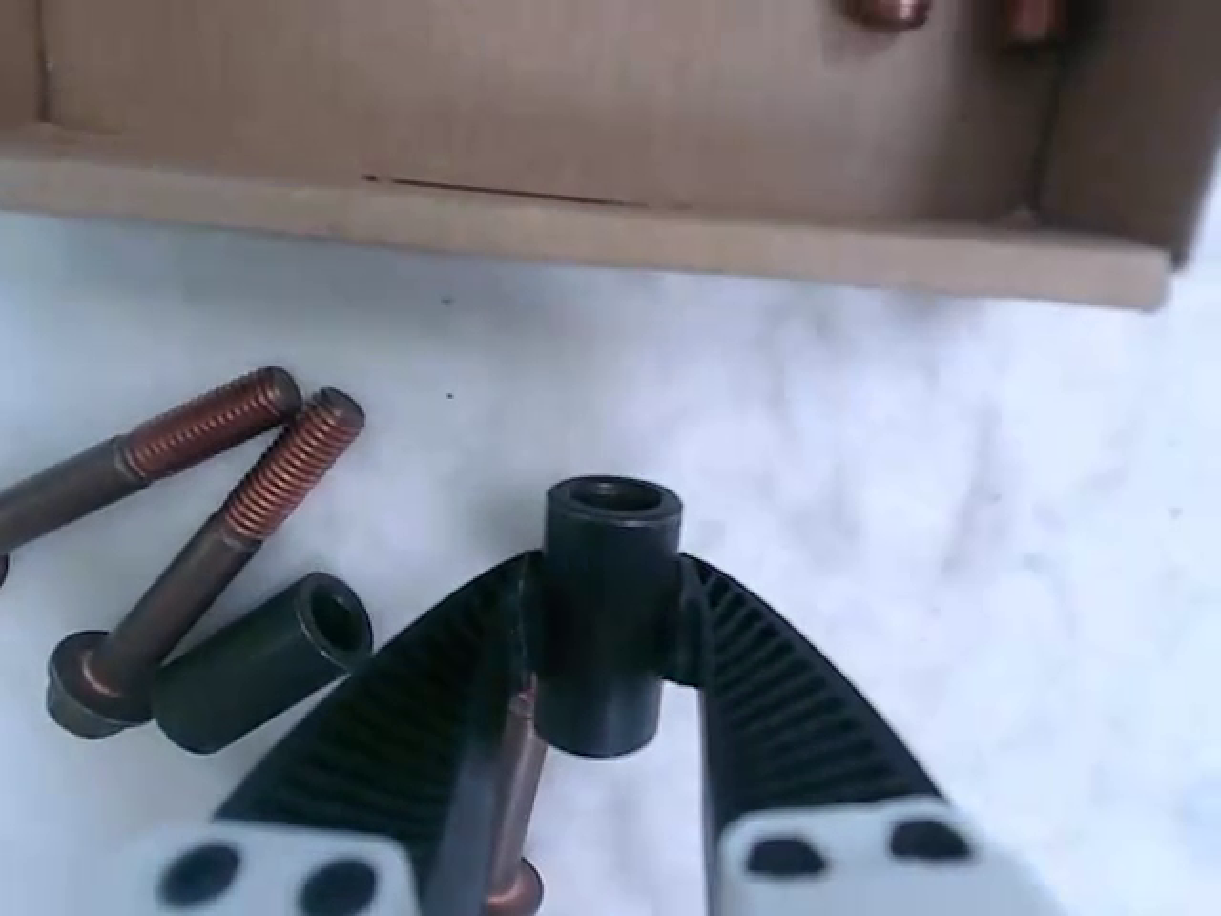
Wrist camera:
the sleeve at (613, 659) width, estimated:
1.9 cm
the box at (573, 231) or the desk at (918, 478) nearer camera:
the box
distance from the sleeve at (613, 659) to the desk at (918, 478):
5.7 cm
